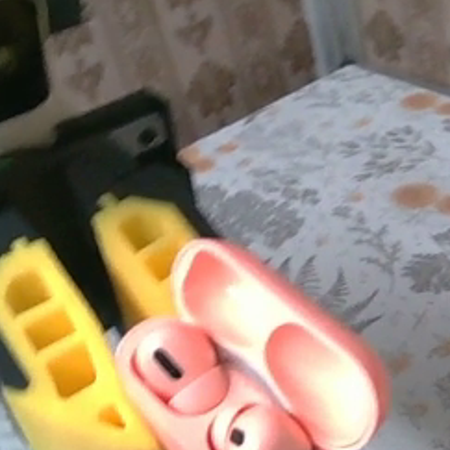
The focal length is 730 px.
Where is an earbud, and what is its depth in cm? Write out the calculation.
Pixel: (175, 362)
Endpoints: (150, 333), (219, 402)
Apparent size = sqrt((219 - 150)**2 + (402 - 333)**2) = 98 px
Real size ~ 2.1 cm
Depth = focal length * real size / apparent size = 730 * 2.1 / 98 = 15.6 cm
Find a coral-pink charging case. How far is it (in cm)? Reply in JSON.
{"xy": [323, 375], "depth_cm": 14.4}
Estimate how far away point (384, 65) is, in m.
0.906
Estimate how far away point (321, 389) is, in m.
0.144
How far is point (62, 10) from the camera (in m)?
0.174
